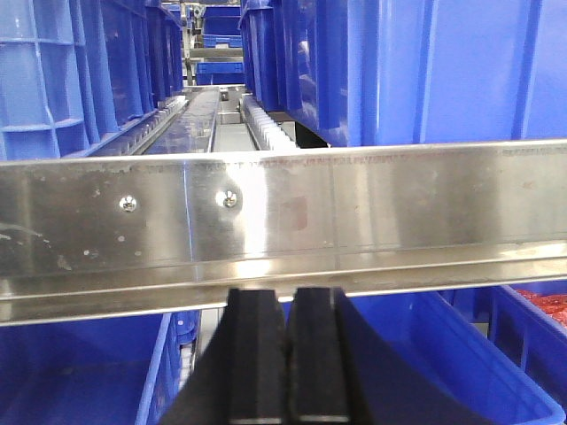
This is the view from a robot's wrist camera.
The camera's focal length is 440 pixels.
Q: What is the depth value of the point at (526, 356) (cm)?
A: approximately 82.9 centimeters
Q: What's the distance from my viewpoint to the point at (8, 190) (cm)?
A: approximately 23.6 centimeters
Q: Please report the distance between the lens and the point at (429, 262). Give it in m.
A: approximately 0.293 meters
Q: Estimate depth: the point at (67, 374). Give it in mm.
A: approximately 914 millimeters
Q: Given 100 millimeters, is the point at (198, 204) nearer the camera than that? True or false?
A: false
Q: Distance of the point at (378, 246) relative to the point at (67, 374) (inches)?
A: approximately 34.6 inches
